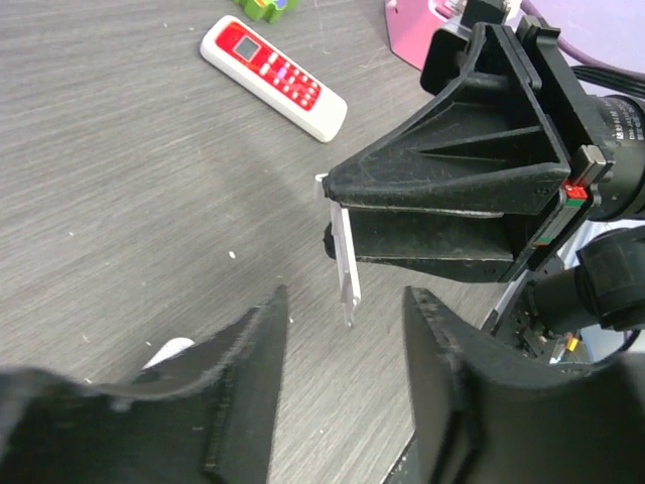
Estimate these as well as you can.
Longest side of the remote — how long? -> 5.3 inches.
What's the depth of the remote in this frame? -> 14.5 inches.
